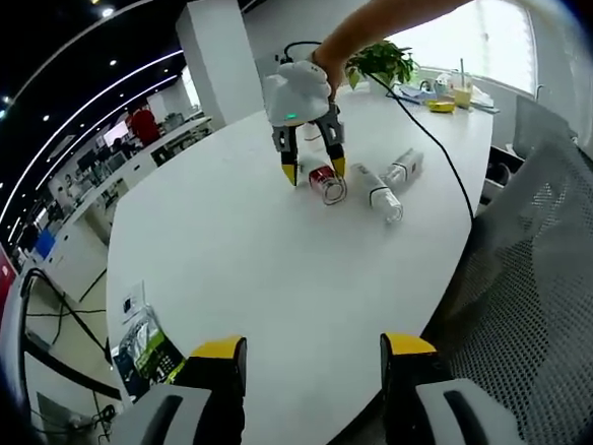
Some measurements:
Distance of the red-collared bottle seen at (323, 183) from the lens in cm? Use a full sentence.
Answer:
The red-collared bottle seen at (323, 183) appears at a camera distance of 30.2 cm.
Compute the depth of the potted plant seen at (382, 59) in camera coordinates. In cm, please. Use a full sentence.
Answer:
The depth of the potted plant seen at (382, 59) is 72.0 cm.
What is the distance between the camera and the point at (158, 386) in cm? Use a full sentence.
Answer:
In this image, the depth of the point at (158, 386) is roughly 5.0 cm.
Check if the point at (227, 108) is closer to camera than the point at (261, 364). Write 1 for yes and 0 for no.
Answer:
0
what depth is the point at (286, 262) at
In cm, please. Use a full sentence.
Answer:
The point at (286, 262) appears at a camera distance of 24.4 cm.
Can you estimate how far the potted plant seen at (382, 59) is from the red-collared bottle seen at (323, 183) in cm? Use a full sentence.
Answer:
The Euclidean distance from the red-collared bottle seen at (323, 183) to the potted plant seen at (382, 59) measures 89.4 cm.
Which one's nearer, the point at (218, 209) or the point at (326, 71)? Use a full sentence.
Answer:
In the comparison between the point at (218, 209) and the point at (326, 71), the closer to the camera is the point at (326, 71).
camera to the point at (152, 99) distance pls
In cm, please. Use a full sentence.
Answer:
Along the camera's viewing axis, the point at (152, 99) is 402.6 cm out.
